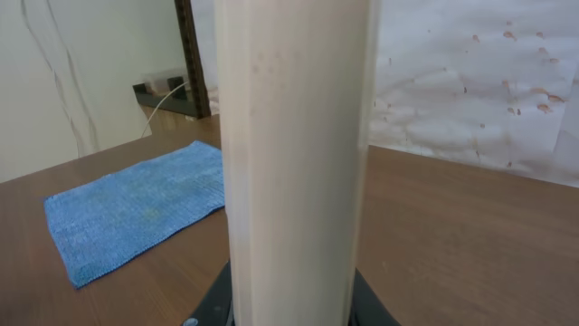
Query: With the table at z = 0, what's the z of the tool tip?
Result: About 15.8 cm.
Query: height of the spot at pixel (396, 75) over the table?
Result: About 12.7 cm.
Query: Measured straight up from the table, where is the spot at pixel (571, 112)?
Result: About 9.2 cm.
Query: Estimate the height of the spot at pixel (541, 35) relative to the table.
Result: About 17.8 cm.
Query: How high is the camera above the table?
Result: About 22.8 cm.
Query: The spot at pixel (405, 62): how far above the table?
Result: About 14.8 cm.
